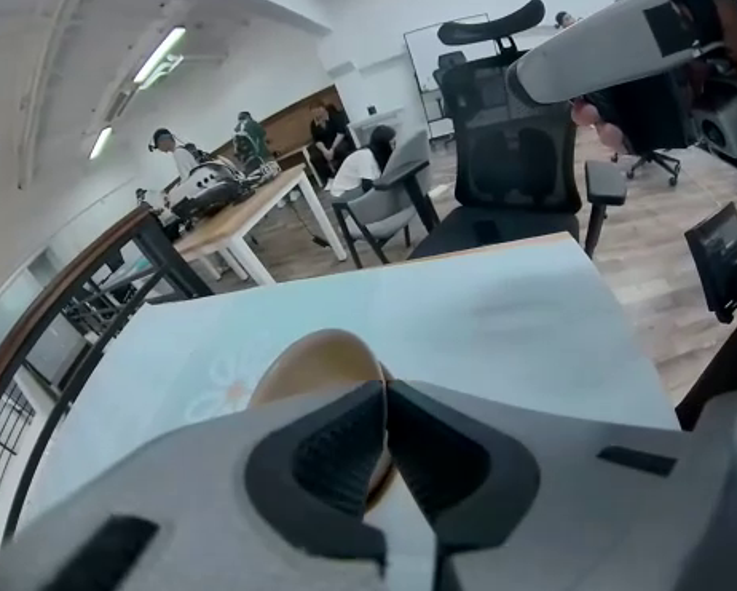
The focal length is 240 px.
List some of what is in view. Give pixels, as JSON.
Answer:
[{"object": "top bowl", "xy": [313, 368]}]

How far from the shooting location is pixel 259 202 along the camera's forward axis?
3.490 feet

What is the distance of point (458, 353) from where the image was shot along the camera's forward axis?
0.191 metres

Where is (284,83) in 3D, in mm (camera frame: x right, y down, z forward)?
(-1405, -3322, 2922)

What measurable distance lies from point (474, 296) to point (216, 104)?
537.5 cm

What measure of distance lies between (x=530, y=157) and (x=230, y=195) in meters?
1.525

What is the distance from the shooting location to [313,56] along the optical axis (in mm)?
2576

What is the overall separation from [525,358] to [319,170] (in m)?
4.077

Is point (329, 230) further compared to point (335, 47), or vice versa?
point (335, 47)

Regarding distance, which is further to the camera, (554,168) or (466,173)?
(466,173)

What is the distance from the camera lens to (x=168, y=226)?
1.272 metres

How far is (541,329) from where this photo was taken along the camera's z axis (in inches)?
6.80

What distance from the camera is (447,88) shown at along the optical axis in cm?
70.9

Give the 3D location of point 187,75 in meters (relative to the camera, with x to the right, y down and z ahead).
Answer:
(-3.418, -3.843, 2.771)

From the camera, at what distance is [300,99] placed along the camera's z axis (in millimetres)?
3092

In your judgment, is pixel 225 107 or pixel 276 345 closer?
pixel 276 345

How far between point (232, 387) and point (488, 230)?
0.870 meters

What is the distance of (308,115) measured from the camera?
10.700 ft
